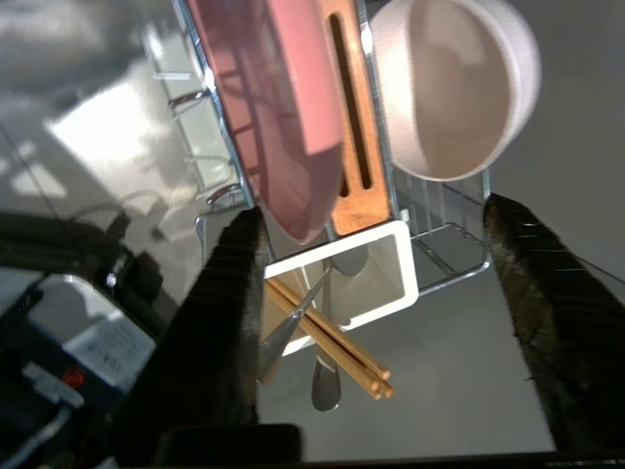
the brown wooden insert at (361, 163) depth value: 30.2 centimetres
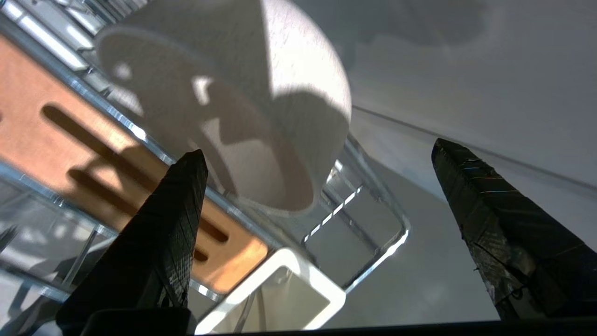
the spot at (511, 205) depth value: 9.2 centimetres
